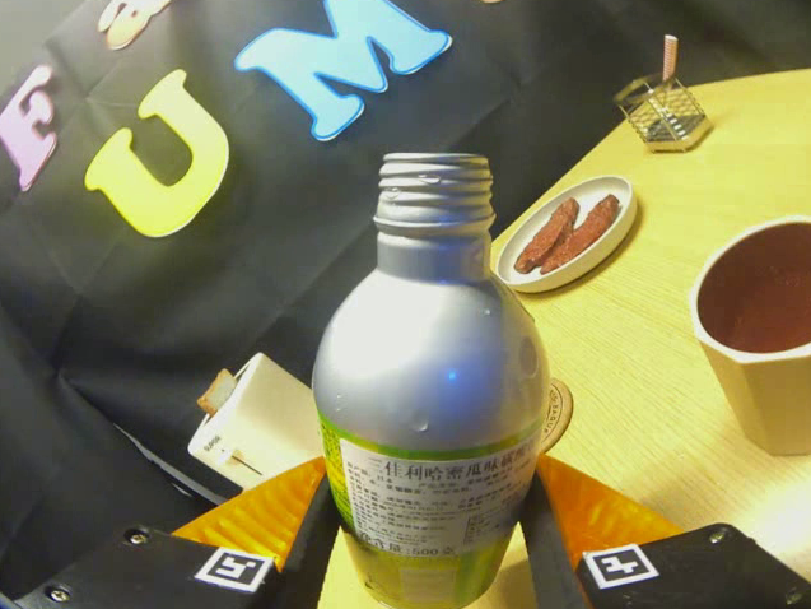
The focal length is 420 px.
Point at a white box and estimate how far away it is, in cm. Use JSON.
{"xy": [252, 418], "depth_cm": 40.7}
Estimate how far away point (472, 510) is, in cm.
9.6
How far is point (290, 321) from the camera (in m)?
0.718
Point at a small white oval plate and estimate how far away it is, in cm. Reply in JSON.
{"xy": [523, 236], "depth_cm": 57.2}
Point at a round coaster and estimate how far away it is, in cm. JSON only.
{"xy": [559, 415], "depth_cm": 30.7}
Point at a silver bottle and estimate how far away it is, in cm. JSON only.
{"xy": [433, 377], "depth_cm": 8.5}
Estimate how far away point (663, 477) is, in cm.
20.2
